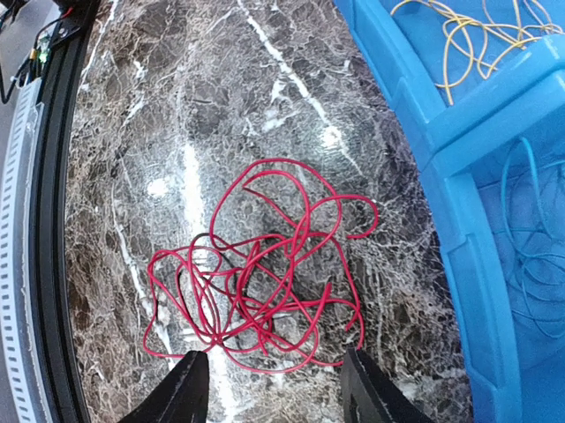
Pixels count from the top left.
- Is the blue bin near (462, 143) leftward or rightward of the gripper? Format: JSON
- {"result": "right"}
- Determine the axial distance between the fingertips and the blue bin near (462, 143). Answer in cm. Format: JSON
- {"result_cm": 4.7}
